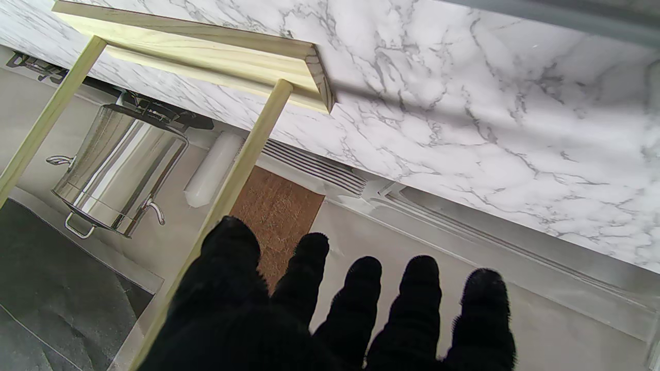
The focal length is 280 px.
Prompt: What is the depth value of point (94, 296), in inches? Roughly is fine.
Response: 20 in

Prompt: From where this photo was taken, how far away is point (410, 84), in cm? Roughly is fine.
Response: 20 cm

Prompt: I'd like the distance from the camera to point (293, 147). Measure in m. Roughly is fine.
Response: 0.52 m

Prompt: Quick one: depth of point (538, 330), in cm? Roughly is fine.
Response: 43 cm

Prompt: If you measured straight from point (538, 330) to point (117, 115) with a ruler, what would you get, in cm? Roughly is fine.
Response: 94 cm

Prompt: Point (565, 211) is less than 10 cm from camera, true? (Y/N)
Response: N

